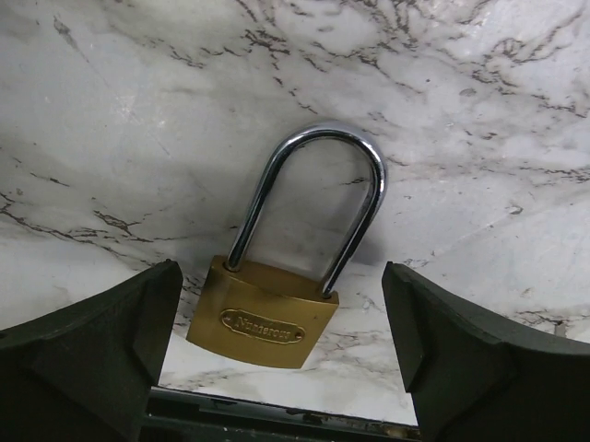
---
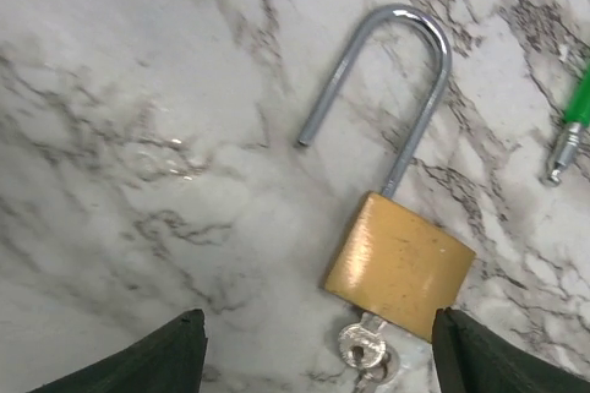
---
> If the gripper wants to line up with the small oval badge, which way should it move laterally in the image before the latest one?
left
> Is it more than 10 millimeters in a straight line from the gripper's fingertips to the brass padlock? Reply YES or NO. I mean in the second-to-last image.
YES
